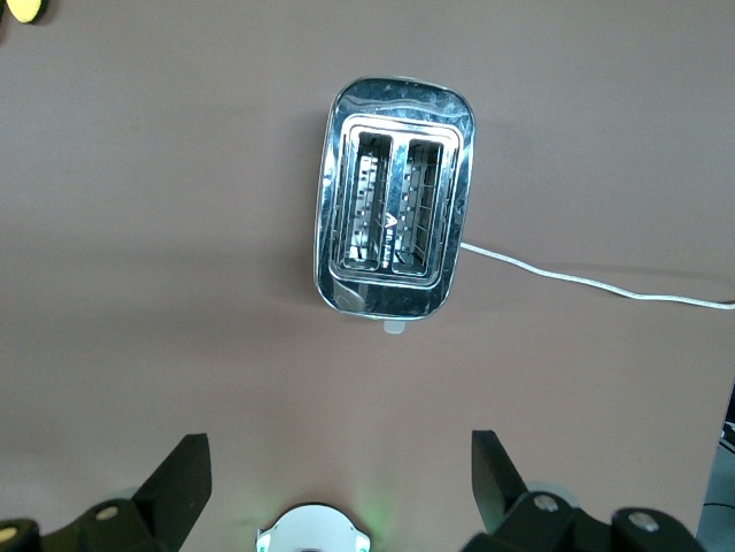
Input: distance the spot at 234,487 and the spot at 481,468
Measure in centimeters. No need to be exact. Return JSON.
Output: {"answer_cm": 70}
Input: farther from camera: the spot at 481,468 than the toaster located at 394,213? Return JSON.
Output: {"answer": false}
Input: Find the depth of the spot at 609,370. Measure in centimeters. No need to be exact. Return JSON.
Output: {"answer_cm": 71}
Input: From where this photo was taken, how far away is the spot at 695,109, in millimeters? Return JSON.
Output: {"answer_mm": 631}
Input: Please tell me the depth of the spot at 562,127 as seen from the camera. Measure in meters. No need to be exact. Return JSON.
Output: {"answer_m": 0.63}
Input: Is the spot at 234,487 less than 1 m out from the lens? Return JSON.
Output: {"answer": true}
